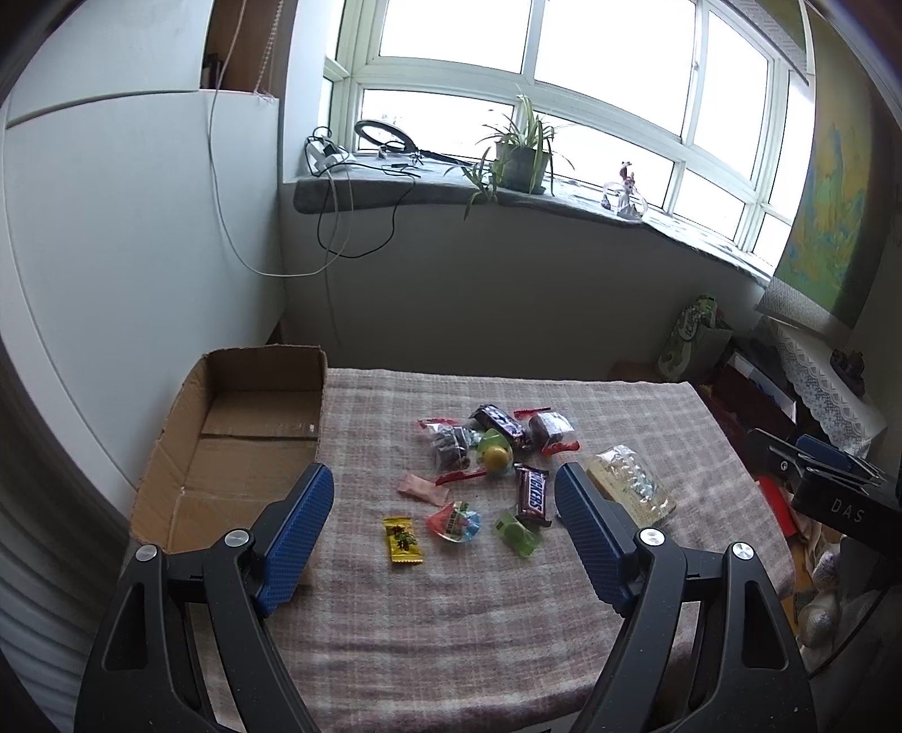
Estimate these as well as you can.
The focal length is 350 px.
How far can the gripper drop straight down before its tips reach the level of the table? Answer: I'd estimate 7.5 inches.
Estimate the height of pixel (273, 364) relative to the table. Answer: Its height is 1.7 inches.
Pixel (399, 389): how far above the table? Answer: It's 0.0 inches up.
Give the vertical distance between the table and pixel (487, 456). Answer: Its height is 0.7 inches.
